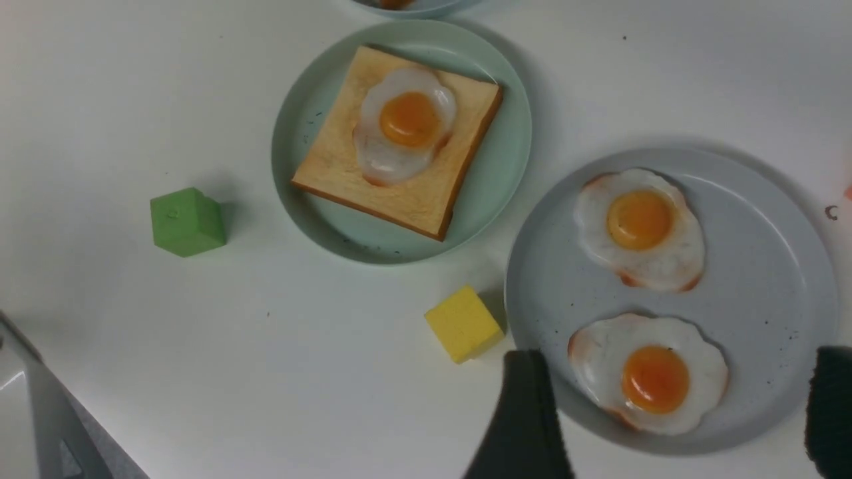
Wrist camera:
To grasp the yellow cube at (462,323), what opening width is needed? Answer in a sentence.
The width of the yellow cube at (462,323) is 3.4 cm.
